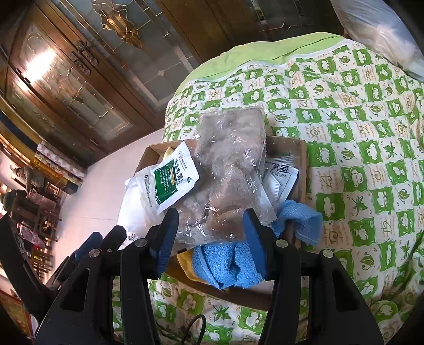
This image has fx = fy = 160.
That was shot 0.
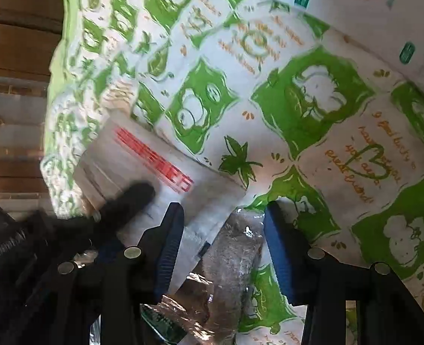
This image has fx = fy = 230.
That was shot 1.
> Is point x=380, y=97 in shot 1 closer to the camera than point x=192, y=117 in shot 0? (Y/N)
Y.
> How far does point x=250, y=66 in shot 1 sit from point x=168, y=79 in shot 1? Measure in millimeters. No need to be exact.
58
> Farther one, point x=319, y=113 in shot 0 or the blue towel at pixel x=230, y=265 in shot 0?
point x=319, y=113 in shot 0
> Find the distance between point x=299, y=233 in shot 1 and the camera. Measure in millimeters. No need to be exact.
88
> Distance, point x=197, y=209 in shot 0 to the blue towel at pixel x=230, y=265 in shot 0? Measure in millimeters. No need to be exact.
63
